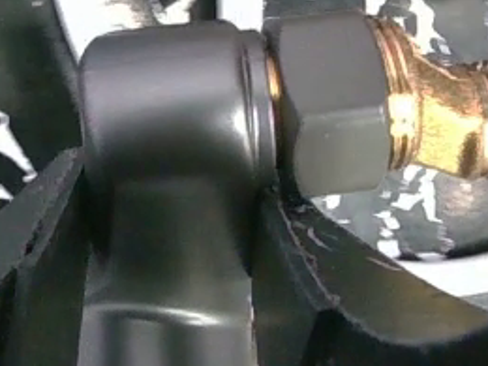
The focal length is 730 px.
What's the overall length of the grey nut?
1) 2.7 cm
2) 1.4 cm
1

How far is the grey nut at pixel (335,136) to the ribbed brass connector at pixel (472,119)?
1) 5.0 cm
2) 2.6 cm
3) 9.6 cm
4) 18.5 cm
2

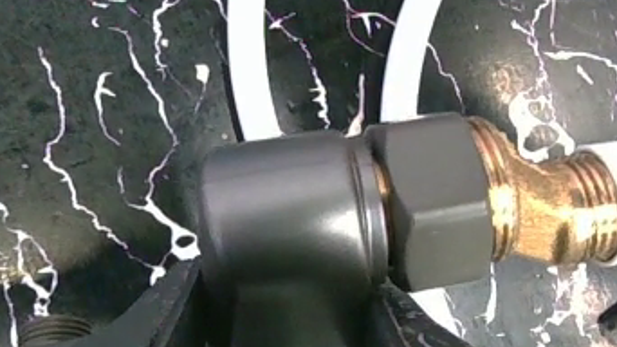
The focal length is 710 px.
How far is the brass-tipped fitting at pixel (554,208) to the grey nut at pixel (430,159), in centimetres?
2.4 cm.

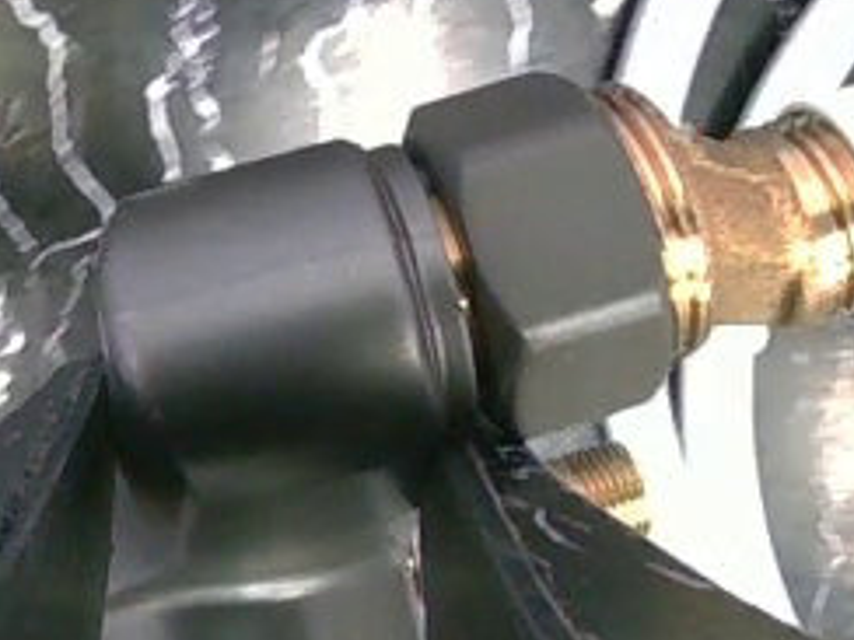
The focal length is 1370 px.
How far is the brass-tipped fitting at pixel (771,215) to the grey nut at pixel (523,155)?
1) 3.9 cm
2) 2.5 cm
2

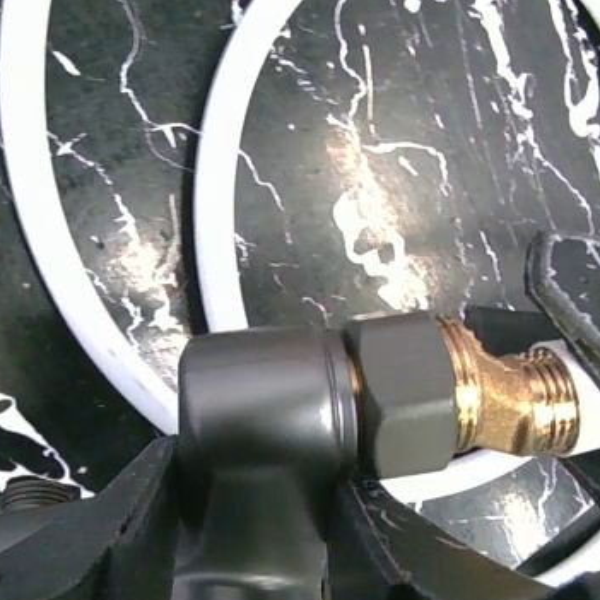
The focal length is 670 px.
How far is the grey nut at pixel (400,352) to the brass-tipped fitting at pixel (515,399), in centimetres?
2.4 cm.

